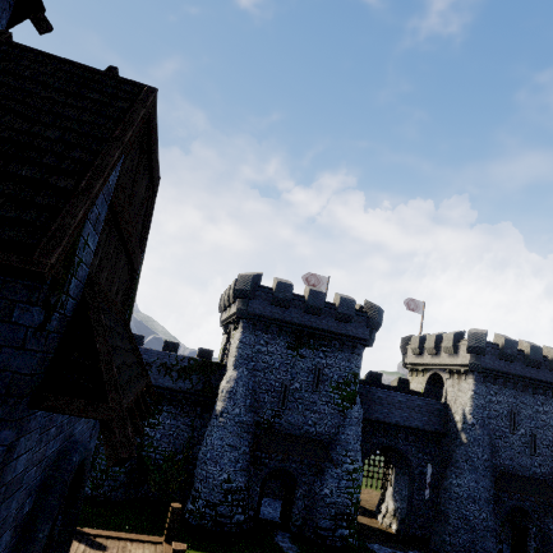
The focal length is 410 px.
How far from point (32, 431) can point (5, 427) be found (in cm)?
70

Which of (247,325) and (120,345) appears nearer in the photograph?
(120,345)

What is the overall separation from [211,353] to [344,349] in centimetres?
1169

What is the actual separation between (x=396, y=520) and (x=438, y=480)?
16.2 ft

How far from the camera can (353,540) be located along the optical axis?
28.0 m

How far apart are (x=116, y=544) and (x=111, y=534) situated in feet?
1.63

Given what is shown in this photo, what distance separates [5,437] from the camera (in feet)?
10.4

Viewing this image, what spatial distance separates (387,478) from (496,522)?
8.65 metres

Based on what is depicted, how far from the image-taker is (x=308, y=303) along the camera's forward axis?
99.7 ft

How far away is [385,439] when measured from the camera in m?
34.3

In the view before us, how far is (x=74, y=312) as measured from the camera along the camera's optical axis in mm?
4273

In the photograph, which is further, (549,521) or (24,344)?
(549,521)

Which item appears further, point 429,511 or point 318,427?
point 429,511

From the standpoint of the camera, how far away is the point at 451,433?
34837 mm

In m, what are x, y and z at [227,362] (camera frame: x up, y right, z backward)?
(-6.69, -3.83, -31.64)

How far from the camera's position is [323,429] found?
29868 mm

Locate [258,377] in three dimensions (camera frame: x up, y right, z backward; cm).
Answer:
(-731, -134, -2938)

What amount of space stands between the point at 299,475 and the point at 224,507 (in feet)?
18.8

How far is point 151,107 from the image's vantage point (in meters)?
5.80

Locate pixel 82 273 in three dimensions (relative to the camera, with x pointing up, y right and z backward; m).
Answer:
(0.02, -2.03, -4.21)

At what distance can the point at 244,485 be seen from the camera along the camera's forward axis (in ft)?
89.2

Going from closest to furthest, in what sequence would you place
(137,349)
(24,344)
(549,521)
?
1. (24,344)
2. (137,349)
3. (549,521)

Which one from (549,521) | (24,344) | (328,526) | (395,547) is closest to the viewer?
(24,344)
